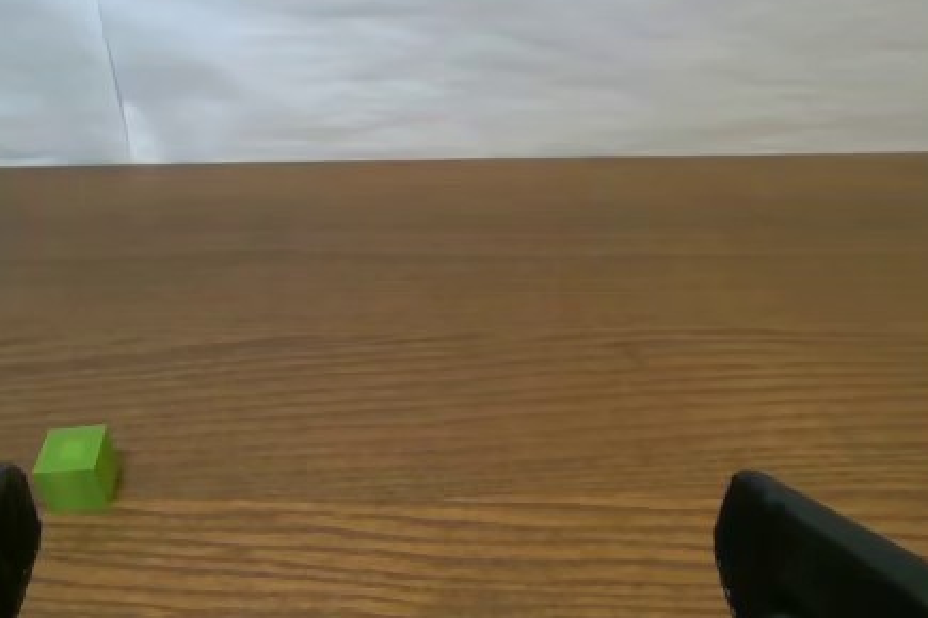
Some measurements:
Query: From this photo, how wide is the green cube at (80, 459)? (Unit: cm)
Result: It measures about 3.5cm.
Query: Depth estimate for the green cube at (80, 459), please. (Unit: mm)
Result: Somewhere near 299mm.
